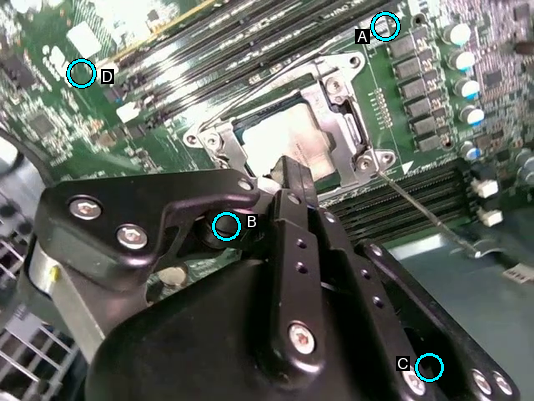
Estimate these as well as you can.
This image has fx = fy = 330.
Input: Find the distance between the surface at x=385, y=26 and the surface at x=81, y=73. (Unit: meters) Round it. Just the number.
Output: 0.15
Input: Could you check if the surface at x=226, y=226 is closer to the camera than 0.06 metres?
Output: no
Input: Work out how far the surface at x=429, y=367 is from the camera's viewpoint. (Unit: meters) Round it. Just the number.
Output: 0.09
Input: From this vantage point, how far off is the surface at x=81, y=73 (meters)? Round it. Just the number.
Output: 0.17
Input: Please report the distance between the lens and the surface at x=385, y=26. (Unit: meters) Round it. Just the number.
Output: 0.15
